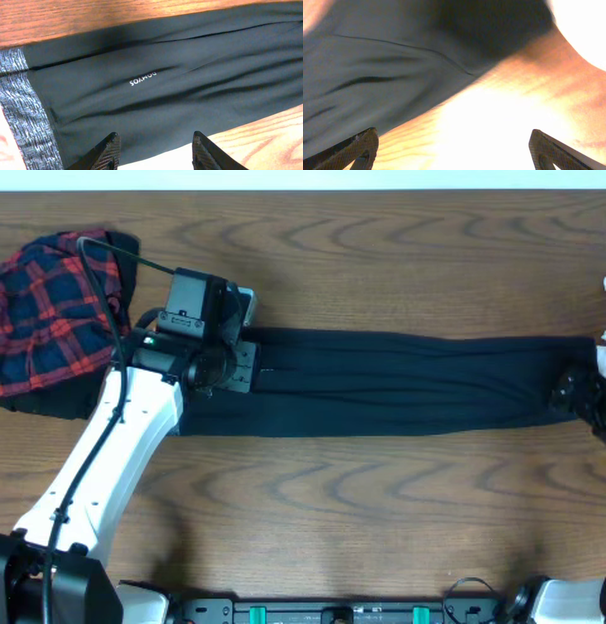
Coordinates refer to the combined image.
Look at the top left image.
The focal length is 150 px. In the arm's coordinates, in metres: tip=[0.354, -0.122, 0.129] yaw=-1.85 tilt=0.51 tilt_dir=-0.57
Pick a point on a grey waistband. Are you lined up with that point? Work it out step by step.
Grey waistband: pixel (23, 104)
Where the gripper would land: (137, 110)
Offset right in the image ≈ -0.141 m
Offset up in the image ≈ 0.013 m
Image right, in the arm's axes = (cos(yaw), sin(yaw)) = (cos(-1.85), sin(-1.85)) = (-0.276, -0.961)
Image up, in the arm's axes = (-sin(yaw), cos(yaw)) = (0.961, -0.276)
Move = offset right × image right + offset up × image up = -0.141 × (-0.276, -0.961) + 0.013 × (0.961, -0.276) = (0.051, 0.132) m
Target = tip + move = (0.354, -0.122) + (0.051, 0.132) = (0.405, 0.010) m
Distance to move = √(0.051² + 0.132²) = 0.142 m
Lined up (within 0.02 m)? 0.142 ≥ 0.02, so no
